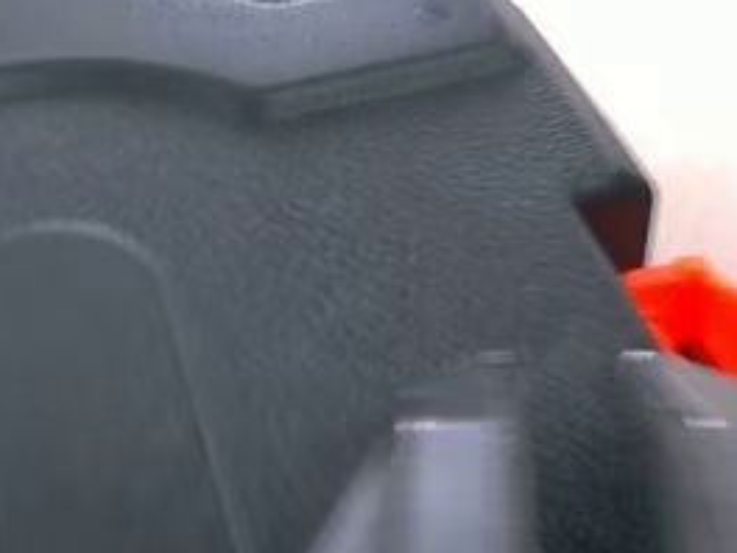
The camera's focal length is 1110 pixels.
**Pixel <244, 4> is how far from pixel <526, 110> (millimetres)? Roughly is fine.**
37 mm

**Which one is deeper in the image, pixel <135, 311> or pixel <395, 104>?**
pixel <395, 104>

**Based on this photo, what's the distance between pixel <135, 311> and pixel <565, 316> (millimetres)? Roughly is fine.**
42 mm

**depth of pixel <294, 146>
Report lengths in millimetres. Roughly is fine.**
126 mm

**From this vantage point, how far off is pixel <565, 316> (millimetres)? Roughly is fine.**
111 mm

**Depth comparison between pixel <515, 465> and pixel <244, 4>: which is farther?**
pixel <244, 4>

